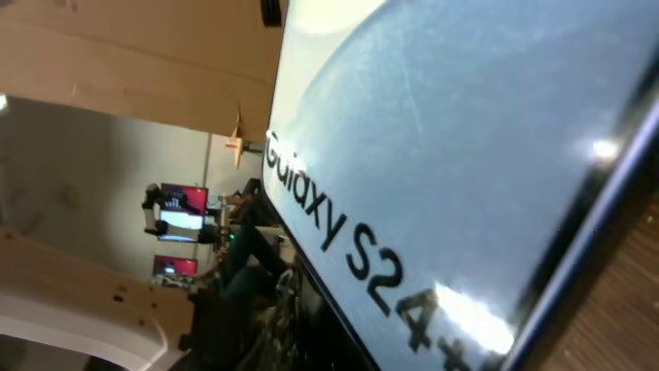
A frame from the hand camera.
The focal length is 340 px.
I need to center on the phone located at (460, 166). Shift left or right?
Right.
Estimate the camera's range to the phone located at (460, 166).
3.5 cm.
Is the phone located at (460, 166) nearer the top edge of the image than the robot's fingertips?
Yes.
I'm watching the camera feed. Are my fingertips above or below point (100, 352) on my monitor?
Above.
